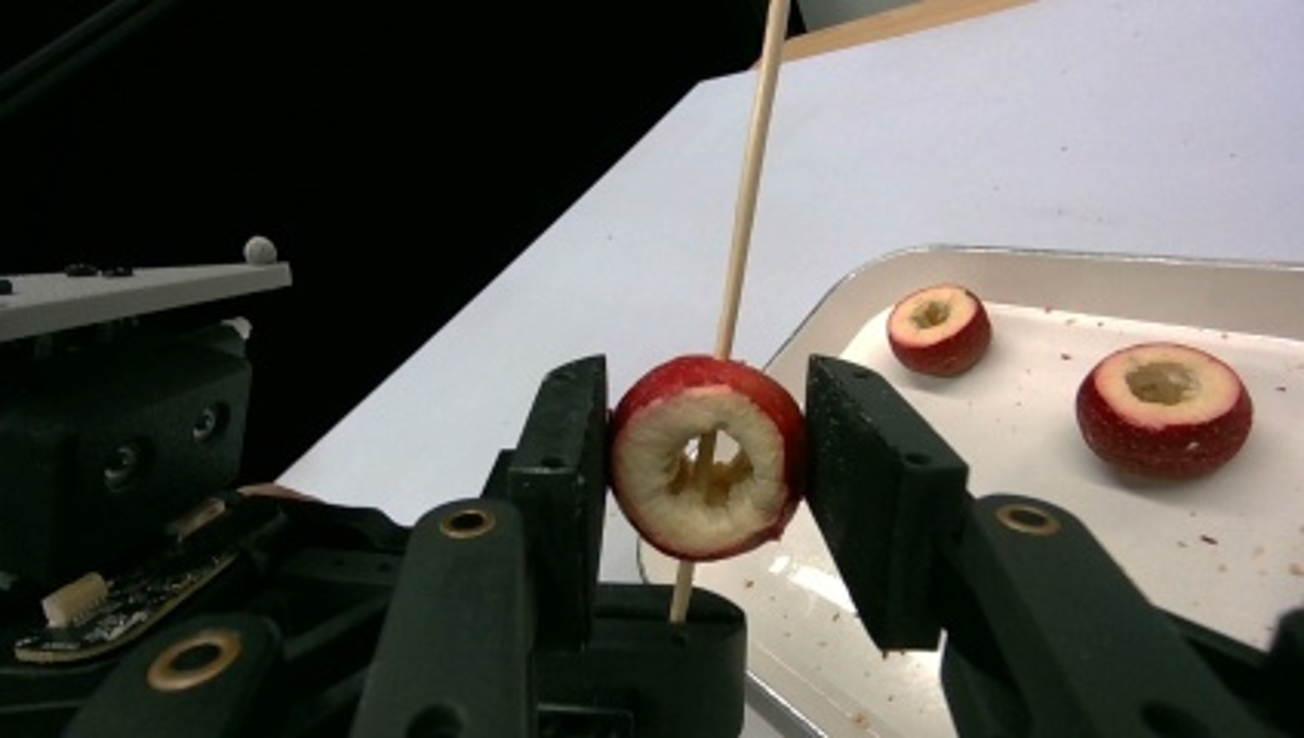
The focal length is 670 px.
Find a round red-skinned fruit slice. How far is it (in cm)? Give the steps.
Location: (708, 515)
Endpoints: (707, 358), (707, 558)
Size in pixels = 558 − 358 = 200 px
True size ≈ 2.4 cm
Distance = focal length × true size ÷ size in pixels = 670 × 2.4 ÷ 200 = 8.0 cm
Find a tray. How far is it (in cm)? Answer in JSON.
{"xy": [1200, 536], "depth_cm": 14.0}
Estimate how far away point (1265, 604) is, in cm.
12.7
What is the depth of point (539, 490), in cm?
6.8
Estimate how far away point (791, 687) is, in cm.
16.3
